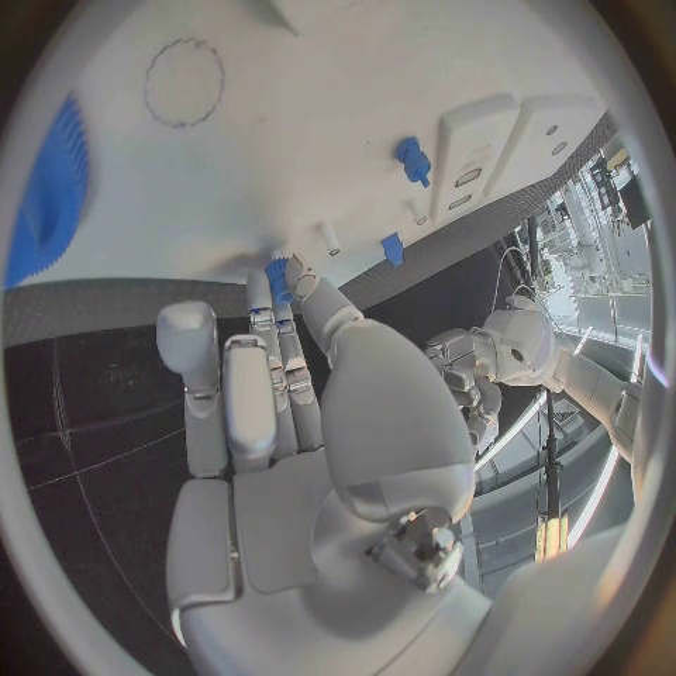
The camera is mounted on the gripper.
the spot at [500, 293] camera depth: 53 centimetres
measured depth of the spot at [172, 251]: 8 centimetres
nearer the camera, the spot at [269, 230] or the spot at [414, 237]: the spot at [269, 230]
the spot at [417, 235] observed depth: 21 centimetres
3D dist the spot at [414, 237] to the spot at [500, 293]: 62 centimetres
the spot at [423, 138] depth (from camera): 8 centimetres
